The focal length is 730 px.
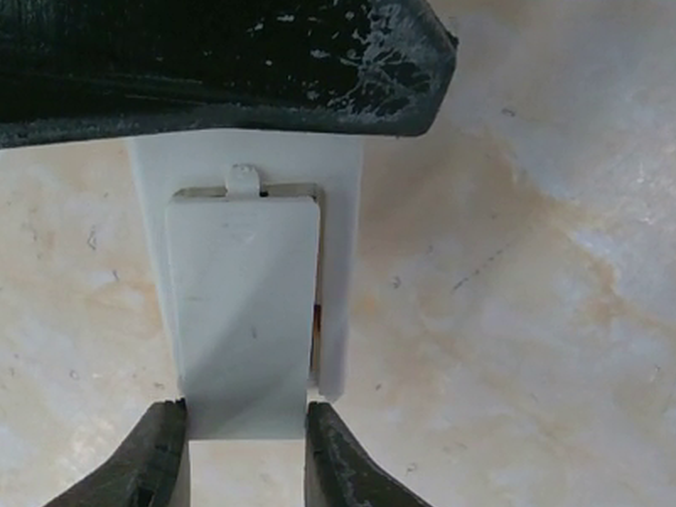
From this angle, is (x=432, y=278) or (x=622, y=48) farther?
(x=432, y=278)

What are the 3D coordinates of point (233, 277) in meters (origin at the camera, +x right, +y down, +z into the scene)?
(-0.019, 0.004, 0.127)

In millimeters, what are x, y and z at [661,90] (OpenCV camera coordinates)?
(65, -32, 157)

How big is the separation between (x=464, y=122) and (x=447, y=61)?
7.5cm

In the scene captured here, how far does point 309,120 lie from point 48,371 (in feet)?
0.520

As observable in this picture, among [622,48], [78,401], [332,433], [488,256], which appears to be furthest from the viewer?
[78,401]

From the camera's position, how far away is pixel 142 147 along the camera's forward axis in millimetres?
114

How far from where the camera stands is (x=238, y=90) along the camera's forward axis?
8.9cm

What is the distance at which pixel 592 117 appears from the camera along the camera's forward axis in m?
0.161

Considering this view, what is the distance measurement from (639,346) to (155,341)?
0.125 metres

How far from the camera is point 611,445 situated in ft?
0.611

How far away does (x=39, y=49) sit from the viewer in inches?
3.18

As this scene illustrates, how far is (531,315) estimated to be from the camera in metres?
0.178

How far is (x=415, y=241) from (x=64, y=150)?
0.308 ft

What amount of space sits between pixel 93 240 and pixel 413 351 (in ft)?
0.300

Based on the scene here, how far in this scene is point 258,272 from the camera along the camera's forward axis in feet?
0.416

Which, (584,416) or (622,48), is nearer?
(622,48)

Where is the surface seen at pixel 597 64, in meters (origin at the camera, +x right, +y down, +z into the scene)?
(0.052, -0.038, 0.157)

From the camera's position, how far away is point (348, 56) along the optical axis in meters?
0.089

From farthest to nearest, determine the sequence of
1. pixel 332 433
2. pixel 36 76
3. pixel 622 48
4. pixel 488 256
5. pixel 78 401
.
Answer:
pixel 78 401 → pixel 488 256 → pixel 622 48 → pixel 332 433 → pixel 36 76

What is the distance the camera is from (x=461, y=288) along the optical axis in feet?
0.590

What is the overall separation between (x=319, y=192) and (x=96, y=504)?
6.1cm

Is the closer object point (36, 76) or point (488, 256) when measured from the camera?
point (36, 76)
